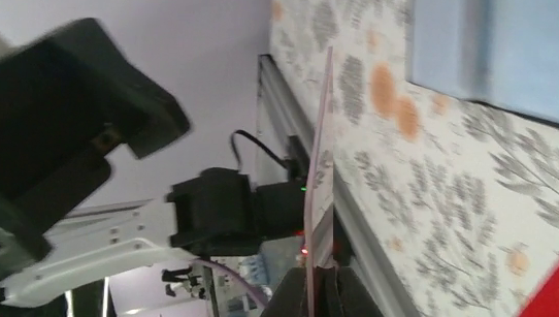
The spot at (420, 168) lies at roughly 11.4 inches from the camera.
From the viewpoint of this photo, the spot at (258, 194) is 19.1 inches away.
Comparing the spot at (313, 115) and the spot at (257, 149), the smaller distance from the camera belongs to the spot at (313, 115).
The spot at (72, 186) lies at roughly 8.3 inches from the camera.
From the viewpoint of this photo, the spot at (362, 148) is 15.0 inches away.
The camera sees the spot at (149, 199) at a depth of 33.4 inches.
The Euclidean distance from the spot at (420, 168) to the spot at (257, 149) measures 22.2 inches.
